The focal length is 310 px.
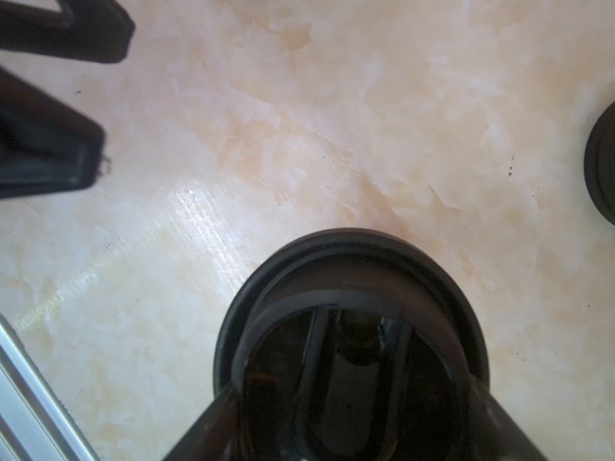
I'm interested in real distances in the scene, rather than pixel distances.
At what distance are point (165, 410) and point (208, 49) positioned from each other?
0.756 ft

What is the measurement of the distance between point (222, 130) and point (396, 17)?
5.15 inches

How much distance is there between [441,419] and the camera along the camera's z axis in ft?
0.27

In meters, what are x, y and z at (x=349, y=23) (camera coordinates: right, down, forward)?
(0.028, -0.123, 0.188)

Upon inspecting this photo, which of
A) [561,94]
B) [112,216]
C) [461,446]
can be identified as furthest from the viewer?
[112,216]

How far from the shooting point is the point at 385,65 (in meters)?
0.19

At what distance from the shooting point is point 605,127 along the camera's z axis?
165 mm

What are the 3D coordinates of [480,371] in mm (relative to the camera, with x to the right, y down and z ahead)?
(57, 43, 95)

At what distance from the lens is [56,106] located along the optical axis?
70 millimetres

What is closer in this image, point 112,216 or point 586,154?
point 586,154

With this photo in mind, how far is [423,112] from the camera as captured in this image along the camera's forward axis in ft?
0.61

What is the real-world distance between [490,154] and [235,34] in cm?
17.9

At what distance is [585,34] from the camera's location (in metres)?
0.17

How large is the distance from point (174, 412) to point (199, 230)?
0.401ft

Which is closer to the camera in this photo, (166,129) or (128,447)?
(166,129)

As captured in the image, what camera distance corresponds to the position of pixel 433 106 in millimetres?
186

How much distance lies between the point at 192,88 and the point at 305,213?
4.13 inches

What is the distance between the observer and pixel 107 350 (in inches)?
9.32

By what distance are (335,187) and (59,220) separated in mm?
188

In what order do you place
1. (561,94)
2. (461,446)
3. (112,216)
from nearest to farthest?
(461,446) < (561,94) < (112,216)

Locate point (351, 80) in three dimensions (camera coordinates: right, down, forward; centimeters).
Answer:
(3.0, -9.0, 19.2)

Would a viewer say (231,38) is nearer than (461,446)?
No

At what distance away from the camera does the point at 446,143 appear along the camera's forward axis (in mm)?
187
